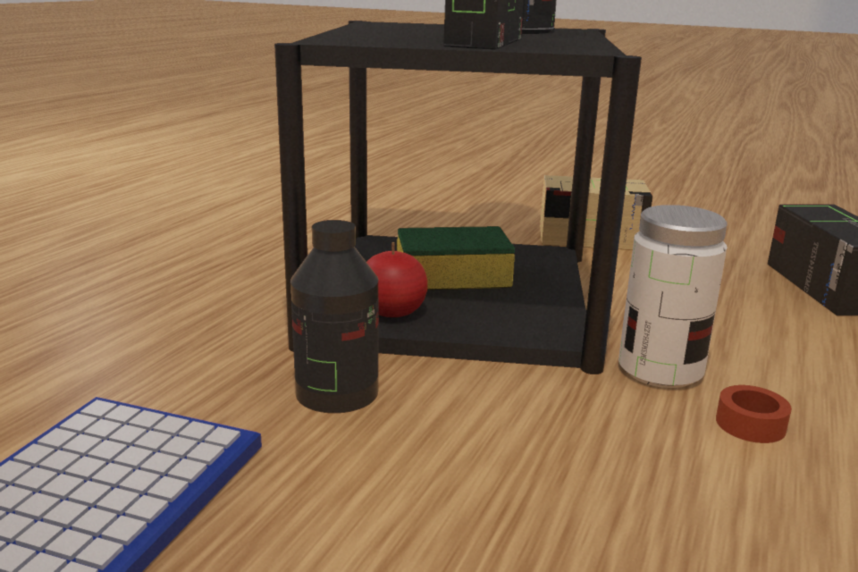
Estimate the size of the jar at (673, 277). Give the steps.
Actual size ≈ 13.8 cm
Edge pixels: (656, 385), (686, 205)
Apparent size = √((686 − 656)² + (385 − 205)²) = 182 px
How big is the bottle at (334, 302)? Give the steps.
Actual size ≈ 13.7 cm
Edge pixels: (334, 220), (334, 413)
Apparent size = 413 − 220 = 193 px
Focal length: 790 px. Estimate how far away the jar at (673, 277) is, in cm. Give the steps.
Distance = focal length × actual size ÷ apparent size = 790 × 13.8 ÷ 182 = 59.9 cm
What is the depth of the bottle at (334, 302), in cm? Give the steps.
Distance = focal length × actual size ÷ apparent size = 790 × 13.7 ÷ 193 = 56.1 cm
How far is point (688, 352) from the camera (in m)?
0.594
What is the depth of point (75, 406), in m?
0.565
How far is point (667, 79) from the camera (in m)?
2.331
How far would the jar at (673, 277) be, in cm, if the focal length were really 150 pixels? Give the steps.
Distance = focal length × actual size ÷ apparent size = 150 × 13.8 ÷ 182 = 11.4 cm
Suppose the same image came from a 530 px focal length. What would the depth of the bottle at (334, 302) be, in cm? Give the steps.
Distance = focal length × actual size ÷ apparent size = 530 × 13.7 ÷ 193 = 37.6 cm
